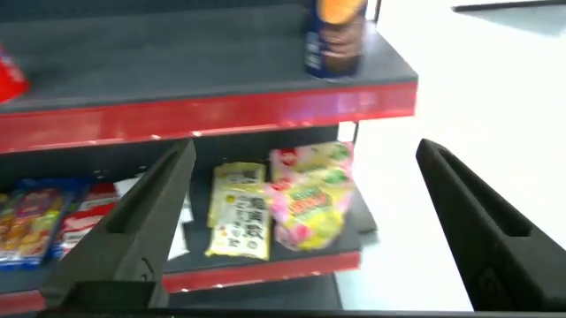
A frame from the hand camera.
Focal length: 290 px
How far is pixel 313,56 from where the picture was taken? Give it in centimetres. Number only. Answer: 32.4
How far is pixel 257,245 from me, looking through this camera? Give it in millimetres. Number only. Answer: 647
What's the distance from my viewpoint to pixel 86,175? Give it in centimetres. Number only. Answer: 80.4
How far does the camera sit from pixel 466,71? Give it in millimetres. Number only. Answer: 2209
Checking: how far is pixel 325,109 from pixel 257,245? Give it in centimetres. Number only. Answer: 41.3
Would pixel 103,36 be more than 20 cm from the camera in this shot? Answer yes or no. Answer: yes
